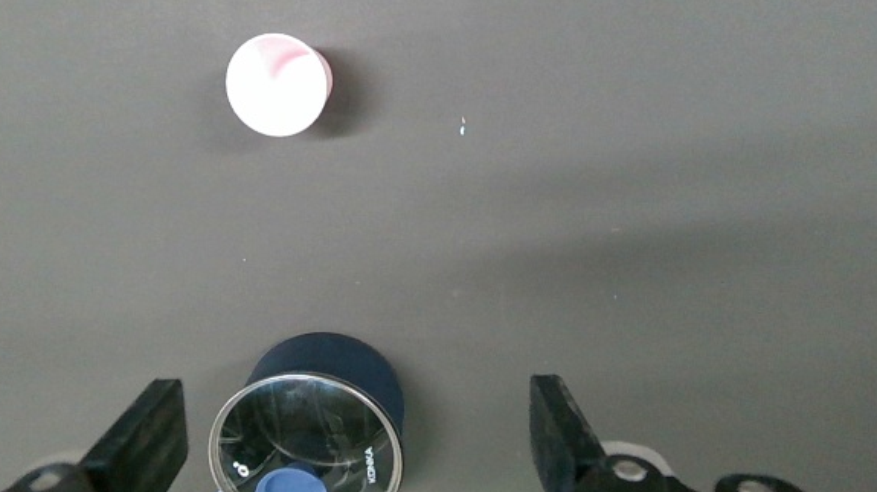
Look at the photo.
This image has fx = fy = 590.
Check the distance from my fingertips to the dark blue pot located at (357, 427). Report lengths in centimeters.
about 40.0 centimeters
